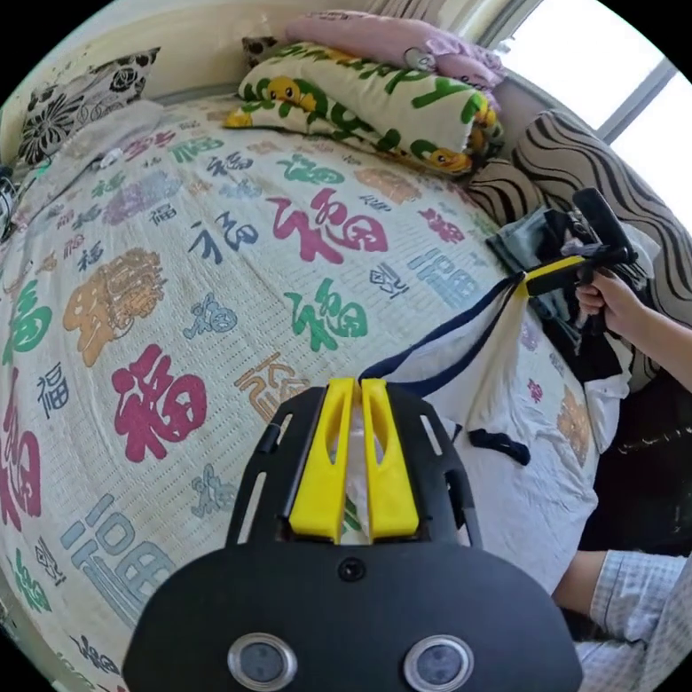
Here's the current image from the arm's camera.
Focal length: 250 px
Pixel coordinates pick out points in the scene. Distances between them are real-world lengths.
As the crow flies, pixel [161, 273] to pixel [245, 244] is 13 centimeters.
The range from the camera to pixel [541, 564] is 24 centimeters.
From the viewpoint of this photo, pixel [161, 273] is 30 centimeters away.
Pixel [385, 264] appears at a camera distance of 41 centimeters.
The depth of pixel [495, 248] exceeds that of pixel [494, 482] by 31 centimeters.
Between pixel [245, 244] and pixel [222, 493], the more distant from the lens is pixel [245, 244].
